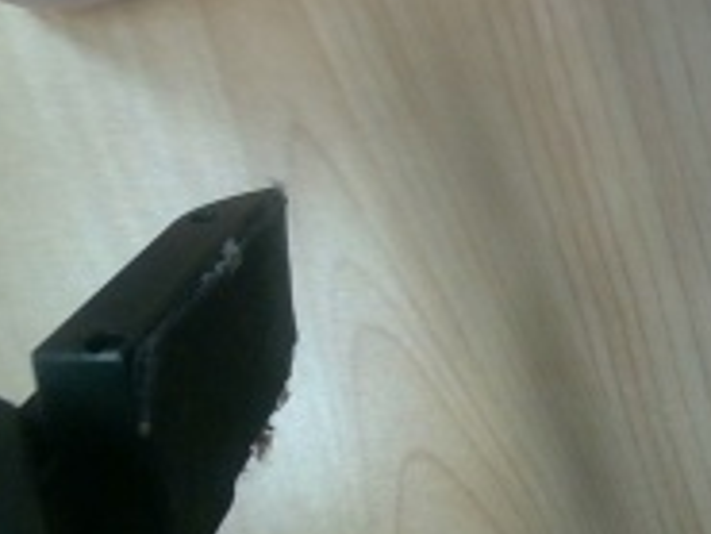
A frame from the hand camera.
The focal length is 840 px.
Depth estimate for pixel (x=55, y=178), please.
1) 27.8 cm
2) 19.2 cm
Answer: 2
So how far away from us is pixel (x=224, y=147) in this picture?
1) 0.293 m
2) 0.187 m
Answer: 2
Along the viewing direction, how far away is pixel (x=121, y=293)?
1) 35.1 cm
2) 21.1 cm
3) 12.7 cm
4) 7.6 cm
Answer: 4
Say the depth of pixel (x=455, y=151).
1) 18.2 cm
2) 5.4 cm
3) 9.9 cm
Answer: 1
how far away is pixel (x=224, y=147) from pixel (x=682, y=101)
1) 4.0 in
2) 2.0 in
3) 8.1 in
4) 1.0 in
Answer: 1
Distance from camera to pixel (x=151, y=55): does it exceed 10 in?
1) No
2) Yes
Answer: 1
